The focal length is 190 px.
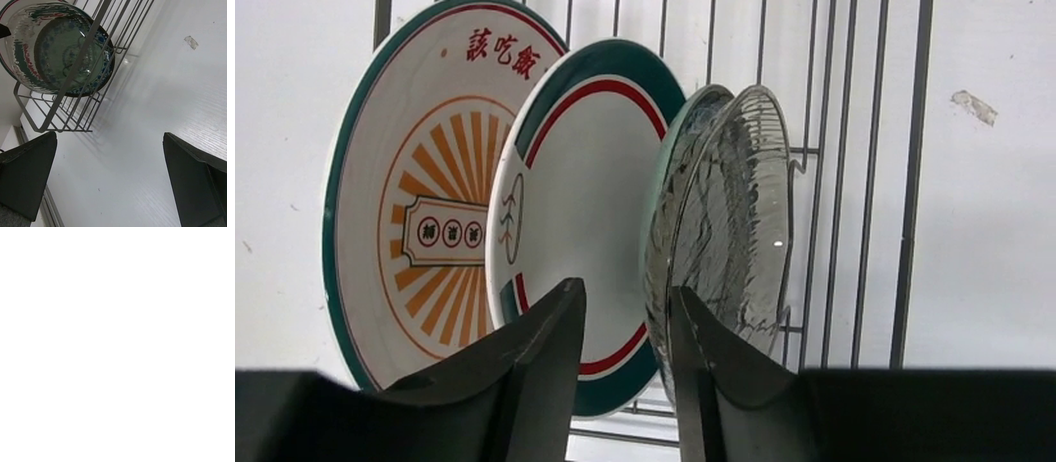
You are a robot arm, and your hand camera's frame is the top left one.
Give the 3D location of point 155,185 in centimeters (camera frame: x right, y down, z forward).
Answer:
(5.5, 9.4, 24.3)

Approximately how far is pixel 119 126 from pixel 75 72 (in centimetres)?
11.7

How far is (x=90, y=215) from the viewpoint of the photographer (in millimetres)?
308

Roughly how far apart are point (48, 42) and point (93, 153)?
0.724ft

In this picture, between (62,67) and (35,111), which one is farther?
(35,111)

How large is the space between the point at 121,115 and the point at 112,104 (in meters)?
0.04

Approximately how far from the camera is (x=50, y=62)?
0.35m

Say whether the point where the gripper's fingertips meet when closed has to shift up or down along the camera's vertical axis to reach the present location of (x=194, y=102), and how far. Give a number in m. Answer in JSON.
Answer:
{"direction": "up", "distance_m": 0.032}

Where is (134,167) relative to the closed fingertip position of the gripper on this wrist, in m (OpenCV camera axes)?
(0.034, 0.062, 0.127)

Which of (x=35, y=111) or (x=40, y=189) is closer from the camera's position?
(x=40, y=189)

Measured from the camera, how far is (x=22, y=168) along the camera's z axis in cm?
9.7

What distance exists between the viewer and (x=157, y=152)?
0.26 m

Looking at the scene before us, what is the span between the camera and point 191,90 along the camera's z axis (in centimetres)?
24.8

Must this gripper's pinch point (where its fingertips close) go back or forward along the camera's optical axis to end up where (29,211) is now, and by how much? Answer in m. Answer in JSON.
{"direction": "back", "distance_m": 0.045}

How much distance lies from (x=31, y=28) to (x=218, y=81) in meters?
0.34

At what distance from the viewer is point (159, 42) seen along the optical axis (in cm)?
31.7

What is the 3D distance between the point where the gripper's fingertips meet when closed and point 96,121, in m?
0.23

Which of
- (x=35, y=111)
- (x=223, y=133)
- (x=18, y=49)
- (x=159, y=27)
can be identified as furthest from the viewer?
(x=35, y=111)

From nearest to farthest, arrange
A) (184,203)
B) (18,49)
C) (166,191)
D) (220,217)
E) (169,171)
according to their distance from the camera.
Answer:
(220,217) < (184,203) < (169,171) < (166,191) < (18,49)

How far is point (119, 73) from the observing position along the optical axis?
37.0 centimetres

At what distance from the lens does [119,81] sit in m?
0.36

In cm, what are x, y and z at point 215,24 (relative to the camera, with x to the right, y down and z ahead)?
(14.1, -12.3, 25.2)

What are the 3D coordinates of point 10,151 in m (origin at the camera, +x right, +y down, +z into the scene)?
(-0.056, 0.020, 0.100)

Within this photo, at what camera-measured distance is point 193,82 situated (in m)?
0.25

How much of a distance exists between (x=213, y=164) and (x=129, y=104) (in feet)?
0.81

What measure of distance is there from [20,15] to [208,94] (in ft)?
1.25
